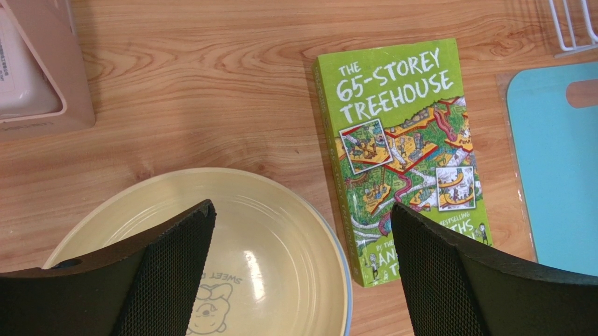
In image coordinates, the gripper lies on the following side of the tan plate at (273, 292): right.
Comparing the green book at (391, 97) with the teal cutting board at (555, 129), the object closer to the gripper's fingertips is the green book.
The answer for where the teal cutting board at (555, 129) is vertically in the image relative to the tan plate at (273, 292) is up.
